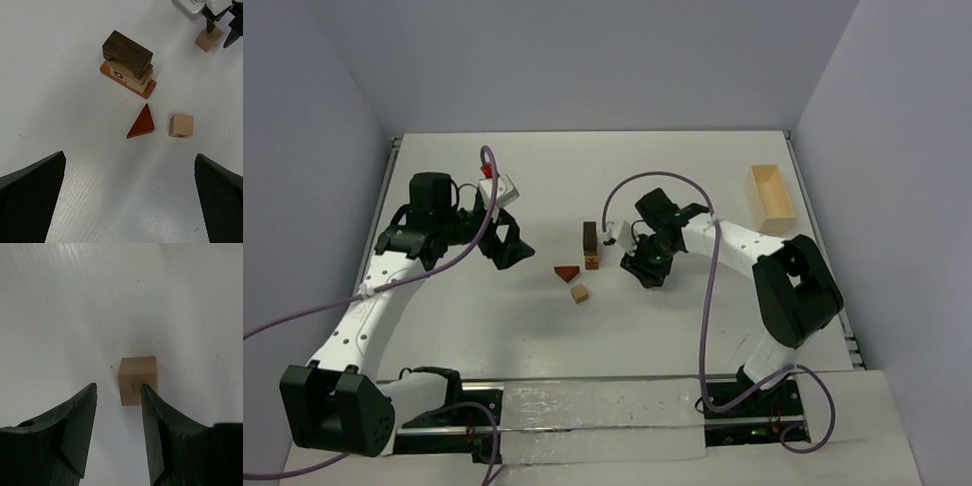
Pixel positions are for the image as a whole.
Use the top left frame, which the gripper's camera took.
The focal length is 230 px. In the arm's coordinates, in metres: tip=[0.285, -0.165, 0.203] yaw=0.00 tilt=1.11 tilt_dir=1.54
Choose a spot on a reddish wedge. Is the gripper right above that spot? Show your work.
Reddish wedge: pixel (141, 123)
Where the gripper would land: (126, 170)
Gap right in the image ≈ 0.020 m
Gap up in the image ≈ 0.068 m
Image right, in the arm's axes = (cos(yaw), sin(yaw)) = (cos(0.00), sin(0.00)) = (1.000, 0.000)
Image up, in the arm's axes = (-sin(yaw), cos(yaw)) = (0.000, 1.000)
Move = gap right · image right + gap up · image up = 0.020 · (1.000, 0.000) + 0.068 · (0.000, 1.000) = (0.020, 0.068) m
New position = tip + move = (0.285, -0.165) + (0.020, 0.068) = (0.305, -0.097) m
Length of the move = √(0.020² + 0.068²) = 0.071 m
Lined up (within 0.02 m)? 0.071 ≥ 0.02, so no
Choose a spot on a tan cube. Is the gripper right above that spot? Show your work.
Tan cube: pixel (181, 125)
Where the gripper would land: (126, 170)
Gap right in the image ≈ 0.079 m
Gap up in the image ≈ 0.065 m
Image right, in the arm's axes = (cos(yaw), sin(yaw)) = (cos(0.00), sin(0.00)) = (1.000, 0.000)
Image up, in the arm's axes = (-sin(yaw), cos(yaw)) = (0.000, 1.000)
Move = gap right · image right + gap up · image up = 0.079 · (1.000, 0.000) + 0.065 · (0.000, 1.000) = (0.079, 0.065) m
New position = tip + move = (0.285, -0.165) + (0.079, 0.065) = (0.364, -0.100) m
Length of the move = √(0.079² + 0.065²) = 0.102 m
Lined up (within 0.02 m)? 0.102 ≥ 0.02, so no
